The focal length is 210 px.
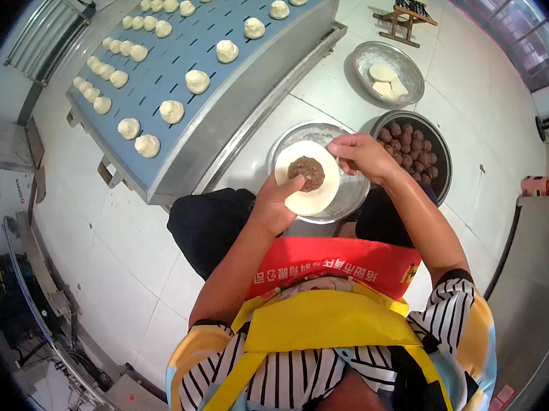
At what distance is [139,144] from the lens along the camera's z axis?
0.474m

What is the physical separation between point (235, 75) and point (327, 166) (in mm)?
369

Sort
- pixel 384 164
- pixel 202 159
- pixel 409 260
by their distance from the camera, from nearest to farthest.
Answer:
pixel 384 164 < pixel 409 260 < pixel 202 159

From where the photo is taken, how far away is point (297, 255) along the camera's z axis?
0.511 metres

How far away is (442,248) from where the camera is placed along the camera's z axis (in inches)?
10.45

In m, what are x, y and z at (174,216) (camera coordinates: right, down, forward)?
(-0.235, 0.026, 0.453)

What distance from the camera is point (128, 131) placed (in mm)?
502

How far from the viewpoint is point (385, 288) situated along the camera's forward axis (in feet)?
1.413

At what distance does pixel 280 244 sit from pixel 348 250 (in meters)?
0.168

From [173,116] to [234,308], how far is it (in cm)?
50.5

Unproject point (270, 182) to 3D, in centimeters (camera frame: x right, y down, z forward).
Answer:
(-0.7, -3.7, 34.0)

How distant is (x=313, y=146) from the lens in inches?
13.42

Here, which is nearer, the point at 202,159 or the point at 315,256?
the point at 315,256

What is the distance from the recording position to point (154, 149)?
0.508 meters

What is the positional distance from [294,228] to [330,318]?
0.580 meters

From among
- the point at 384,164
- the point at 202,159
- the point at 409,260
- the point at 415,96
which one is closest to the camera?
the point at 384,164

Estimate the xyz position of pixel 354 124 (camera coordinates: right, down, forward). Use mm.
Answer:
(354, -362, 834)

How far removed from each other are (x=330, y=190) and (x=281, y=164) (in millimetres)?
91

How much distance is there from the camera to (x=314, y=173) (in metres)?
0.311

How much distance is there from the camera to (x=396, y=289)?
43.1 centimetres

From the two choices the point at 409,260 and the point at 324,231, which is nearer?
the point at 409,260

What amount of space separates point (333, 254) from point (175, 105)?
0.573 metres
